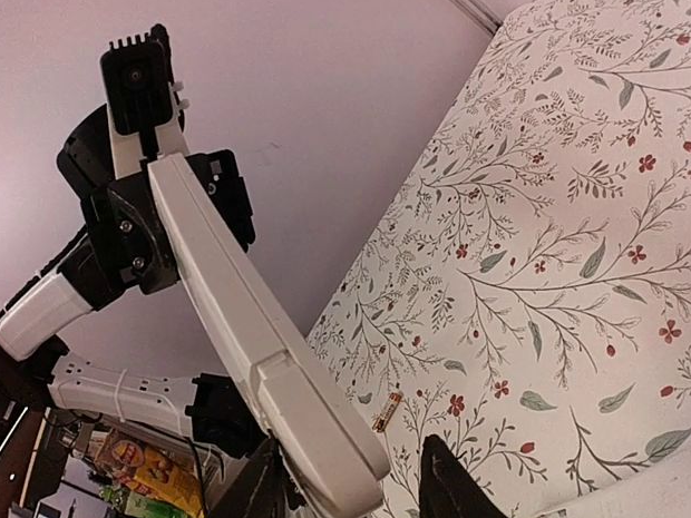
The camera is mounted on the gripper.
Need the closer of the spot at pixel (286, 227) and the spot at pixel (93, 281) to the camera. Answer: the spot at pixel (93, 281)
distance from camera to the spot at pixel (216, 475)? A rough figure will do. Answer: about 66 cm
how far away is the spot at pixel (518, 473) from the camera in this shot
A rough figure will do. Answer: about 21 cm
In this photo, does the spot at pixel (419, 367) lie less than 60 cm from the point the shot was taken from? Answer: yep
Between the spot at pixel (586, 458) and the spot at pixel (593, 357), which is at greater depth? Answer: the spot at pixel (593, 357)
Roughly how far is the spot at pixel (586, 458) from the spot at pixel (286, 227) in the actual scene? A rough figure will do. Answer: about 54 cm
